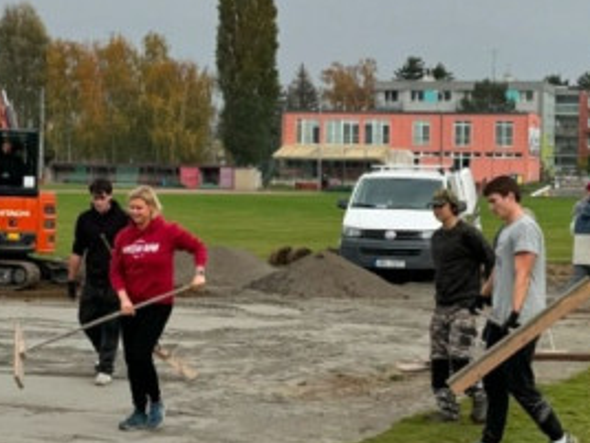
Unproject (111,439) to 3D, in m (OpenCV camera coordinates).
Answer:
(-1.28, 1.53, 11.10)

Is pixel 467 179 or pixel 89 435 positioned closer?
pixel 89 435

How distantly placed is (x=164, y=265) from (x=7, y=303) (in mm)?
10851

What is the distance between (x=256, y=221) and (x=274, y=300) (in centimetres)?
2658

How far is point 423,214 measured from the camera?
26.1 m

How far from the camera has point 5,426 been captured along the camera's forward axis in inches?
453

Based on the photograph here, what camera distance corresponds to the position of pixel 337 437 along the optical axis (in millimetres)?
11686

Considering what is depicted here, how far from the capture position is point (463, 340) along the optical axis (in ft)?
40.2

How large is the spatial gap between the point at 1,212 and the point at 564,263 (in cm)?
1173

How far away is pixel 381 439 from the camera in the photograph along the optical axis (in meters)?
11.6

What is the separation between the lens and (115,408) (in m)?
12.6

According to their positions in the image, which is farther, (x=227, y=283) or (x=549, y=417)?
(x=227, y=283)

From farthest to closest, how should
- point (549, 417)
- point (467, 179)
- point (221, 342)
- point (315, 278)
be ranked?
point (467, 179), point (315, 278), point (221, 342), point (549, 417)

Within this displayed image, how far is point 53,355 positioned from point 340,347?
3369mm

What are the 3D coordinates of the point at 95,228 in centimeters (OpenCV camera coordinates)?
(-171, 6, 1371)

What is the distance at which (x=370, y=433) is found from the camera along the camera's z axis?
1194 centimetres

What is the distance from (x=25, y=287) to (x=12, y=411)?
11.9 metres

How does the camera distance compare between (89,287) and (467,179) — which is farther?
(467,179)

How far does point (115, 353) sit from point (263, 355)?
2441 mm

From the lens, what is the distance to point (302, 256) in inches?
1048

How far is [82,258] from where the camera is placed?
46.0ft

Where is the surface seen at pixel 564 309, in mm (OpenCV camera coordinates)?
(1714, 566, 10542)

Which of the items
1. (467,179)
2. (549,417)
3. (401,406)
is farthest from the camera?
(467,179)
